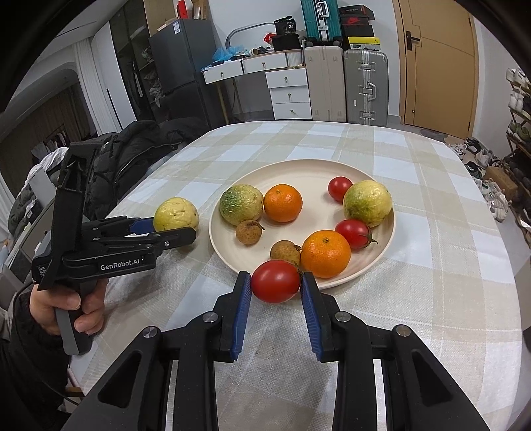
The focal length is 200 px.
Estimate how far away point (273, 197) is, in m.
0.22
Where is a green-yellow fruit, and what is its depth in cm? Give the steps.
Position in the image: (242, 202)
Opposite edges: (219, 210), (262, 197)
Size in pixels = √((262 − 219)² + (210 − 197)²) = 45 px
Actual size ≈ 5.1 cm
Distance = focal length × actual size ÷ size in pixels = 200 × 5.1 ÷ 45 = 22.7 cm
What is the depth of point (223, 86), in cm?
207.5
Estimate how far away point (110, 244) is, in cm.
13.8
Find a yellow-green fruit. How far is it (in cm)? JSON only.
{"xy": [176, 213], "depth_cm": 21.0}
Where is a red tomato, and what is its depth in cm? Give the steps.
Position in the image: (275, 281)
Opposite edges: (275, 260), (275, 303)
Size in pixels = 303 − 260 = 43 px
Actual size ≈ 2.6 cm
Distance = focal length × actual size ÷ size in pixels = 200 × 2.6 ÷ 43 = 12.1 cm
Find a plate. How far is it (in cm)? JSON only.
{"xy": [310, 177], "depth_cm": 28.4}
